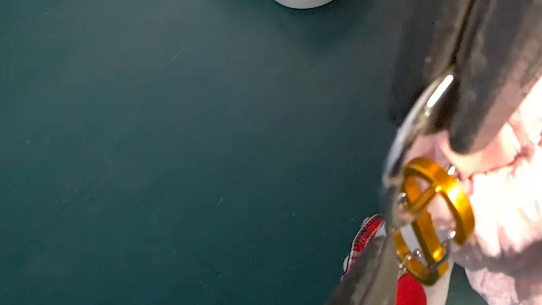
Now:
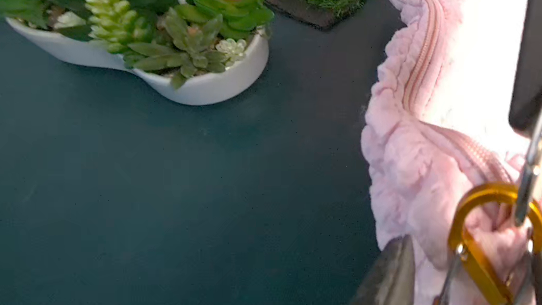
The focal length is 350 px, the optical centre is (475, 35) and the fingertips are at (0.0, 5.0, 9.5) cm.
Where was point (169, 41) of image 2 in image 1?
out of view
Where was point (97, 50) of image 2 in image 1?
out of view
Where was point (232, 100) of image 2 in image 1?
[320, 8]
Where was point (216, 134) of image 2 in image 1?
[304, 34]
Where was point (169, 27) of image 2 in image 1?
out of view
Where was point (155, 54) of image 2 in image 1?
out of view
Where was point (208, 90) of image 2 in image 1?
out of view
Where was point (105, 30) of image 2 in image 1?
out of view
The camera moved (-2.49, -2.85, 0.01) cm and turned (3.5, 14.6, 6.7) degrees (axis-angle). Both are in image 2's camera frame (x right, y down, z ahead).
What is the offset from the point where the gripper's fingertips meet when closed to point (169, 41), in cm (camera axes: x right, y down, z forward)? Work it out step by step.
Same point in image 1: out of view, so can't triangulate
Estimated depth ~ 21.0 cm
Right of the camera ~ -18.4 cm
Down from the camera ~ 0.2 cm
Offset = (right, down, depth) - fingertips = (-18.4, 0.2, 21.0) - (0.0, 5.0, 9.5) = (-18.4, -4.8, 11.5) cm
Between the fingers? no
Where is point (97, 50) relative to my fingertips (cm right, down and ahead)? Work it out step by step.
Same point in image 1: out of view, so can't triangulate
Estimated depth ~ 21.7 cm
Right of the camera ~ -23.5 cm
Down from the camera ~ 0.7 cm
Offset = (right, down, depth) - fingertips = (-23.5, 0.7, 21.7) - (0.0, 5.0, 9.5) = (-23.5, -4.3, 12.2) cm
Between the fingers? no
